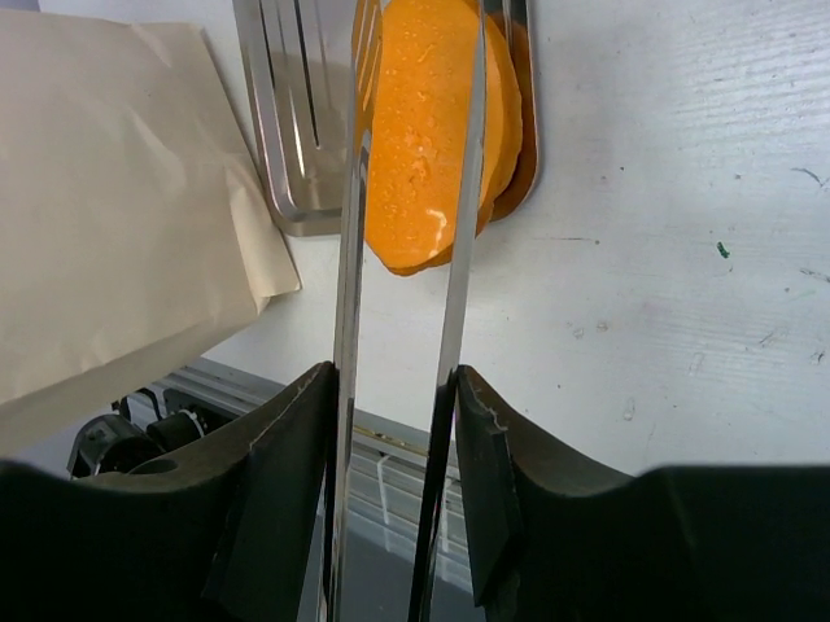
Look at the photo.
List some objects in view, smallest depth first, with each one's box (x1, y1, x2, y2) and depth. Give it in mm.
- brown paper bag: [0, 10, 298, 455]; 358 mm
- metal tray: [233, 0, 538, 237]; 395 mm
- black plastic part: [67, 415, 163, 478]; 543 mm

